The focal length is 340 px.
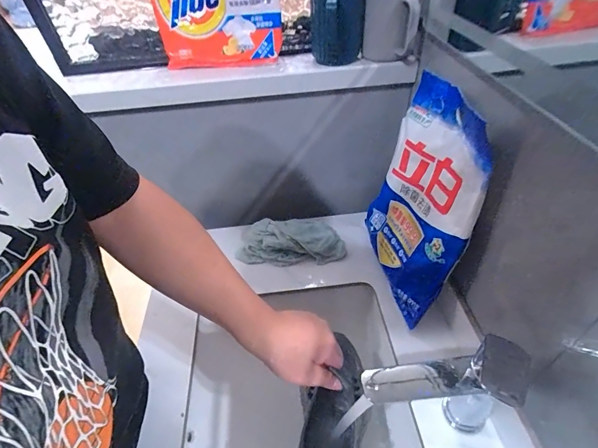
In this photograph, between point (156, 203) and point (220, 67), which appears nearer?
point (156, 203)

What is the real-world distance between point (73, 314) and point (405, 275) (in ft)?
1.411

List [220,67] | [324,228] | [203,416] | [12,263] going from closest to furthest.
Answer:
1. [12,263]
2. [203,416]
3. [220,67]
4. [324,228]

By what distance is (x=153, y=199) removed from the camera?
0.366 m

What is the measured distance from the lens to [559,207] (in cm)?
31.3

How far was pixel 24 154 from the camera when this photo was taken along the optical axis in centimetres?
22.6

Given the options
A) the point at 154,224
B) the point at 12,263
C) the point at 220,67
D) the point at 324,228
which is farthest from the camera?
the point at 324,228

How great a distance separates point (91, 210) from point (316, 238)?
384 millimetres

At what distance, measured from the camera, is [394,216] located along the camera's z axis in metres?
0.569

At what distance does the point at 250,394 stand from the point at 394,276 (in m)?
0.371

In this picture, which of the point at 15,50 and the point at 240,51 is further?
the point at 240,51

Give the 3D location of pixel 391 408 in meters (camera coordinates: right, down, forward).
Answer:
(0.144, 0.290, 0.530)

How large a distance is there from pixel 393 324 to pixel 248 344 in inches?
10.20

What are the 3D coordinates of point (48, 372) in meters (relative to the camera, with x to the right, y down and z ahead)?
(-0.182, 0.108, 0.246)

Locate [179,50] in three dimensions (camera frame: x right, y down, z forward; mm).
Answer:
(-192, -280, 545)

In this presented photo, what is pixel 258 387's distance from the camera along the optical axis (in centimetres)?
66.8

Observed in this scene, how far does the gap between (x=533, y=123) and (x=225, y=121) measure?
51.6 centimetres

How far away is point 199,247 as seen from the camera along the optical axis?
14.77 inches

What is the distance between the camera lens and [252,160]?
2.321 feet

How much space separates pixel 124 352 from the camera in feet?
1.286

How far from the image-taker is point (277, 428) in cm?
63.9

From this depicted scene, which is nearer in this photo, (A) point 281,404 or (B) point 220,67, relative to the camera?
(B) point 220,67

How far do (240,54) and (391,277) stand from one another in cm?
43.6
